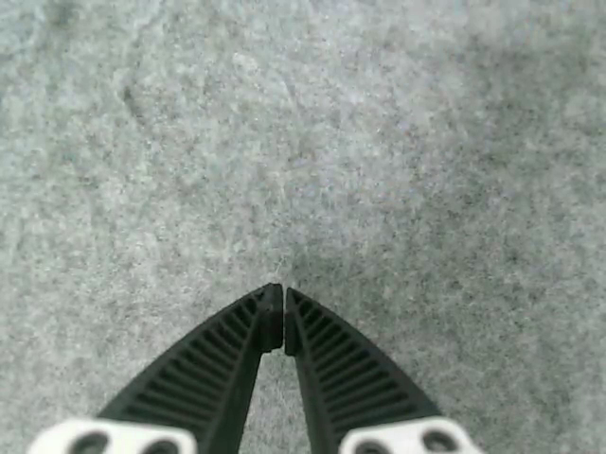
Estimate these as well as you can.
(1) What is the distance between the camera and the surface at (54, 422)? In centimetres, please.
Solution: 13.7cm
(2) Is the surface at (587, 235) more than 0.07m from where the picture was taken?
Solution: yep
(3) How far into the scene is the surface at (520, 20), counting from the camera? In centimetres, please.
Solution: 14.4cm
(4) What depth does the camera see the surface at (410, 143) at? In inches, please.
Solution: 5.6in
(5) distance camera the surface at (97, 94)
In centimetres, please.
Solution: 14.8cm
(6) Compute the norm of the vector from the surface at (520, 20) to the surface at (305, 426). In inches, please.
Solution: 5.9in
